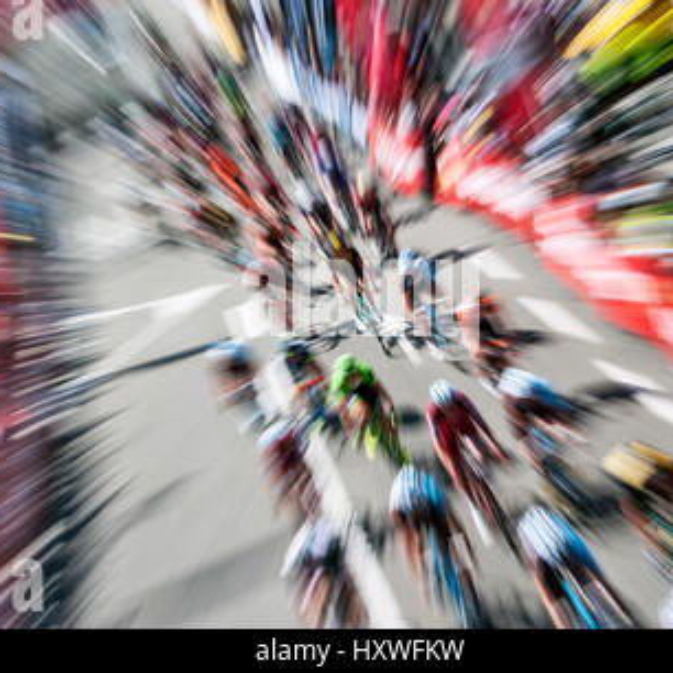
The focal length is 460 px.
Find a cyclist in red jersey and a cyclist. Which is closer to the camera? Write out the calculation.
Cyclist in red jersey: pixel (460, 432), depth ≈ 324.1 cm
Cyclist: pixel (656, 500), depth ≈ 279.4 cm
Depths: 279.4 < 324.1
Answer: cyclist
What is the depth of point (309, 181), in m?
4.17
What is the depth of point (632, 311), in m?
3.59
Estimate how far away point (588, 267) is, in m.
3.86
